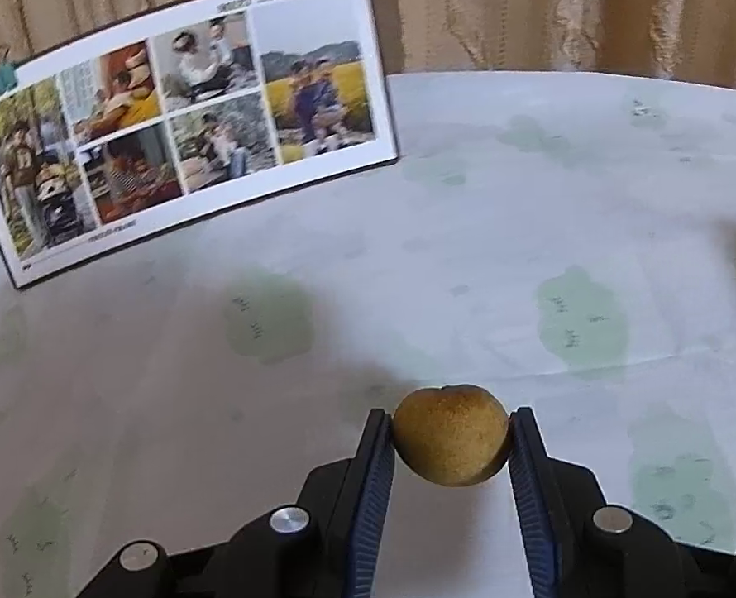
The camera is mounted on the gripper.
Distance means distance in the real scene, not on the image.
Please determine how far apart pixel x=176, y=346 and pixel x=459, y=161 are.
8.8 inches

Please determine how far apart pixel x=85, y=413 and pixel x=562, y=39 are.
23.4 inches

Please determine how far apart pixel x=570, y=215 and pixel x=407, y=16 are.
15.6 inches

what depth is pixel x=562, y=39 at
20.2 inches

